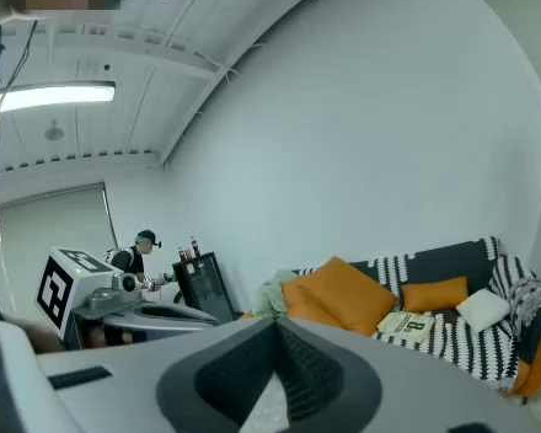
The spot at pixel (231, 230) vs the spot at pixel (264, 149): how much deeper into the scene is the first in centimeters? 52 centimeters
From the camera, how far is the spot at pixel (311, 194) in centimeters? 139 centimeters
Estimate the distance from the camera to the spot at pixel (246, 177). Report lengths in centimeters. 182 centimeters
